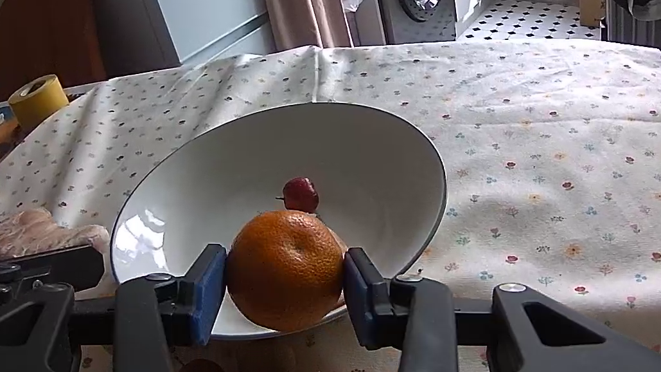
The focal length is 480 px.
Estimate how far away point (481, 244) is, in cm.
25.4
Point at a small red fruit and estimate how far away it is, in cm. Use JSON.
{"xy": [300, 194], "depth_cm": 29.7}
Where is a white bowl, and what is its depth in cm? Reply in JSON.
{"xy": [375, 170], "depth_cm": 30.9}
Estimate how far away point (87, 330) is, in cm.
8.4
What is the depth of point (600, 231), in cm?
22.8
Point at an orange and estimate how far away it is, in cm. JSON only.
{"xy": [286, 260], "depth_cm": 13.1}
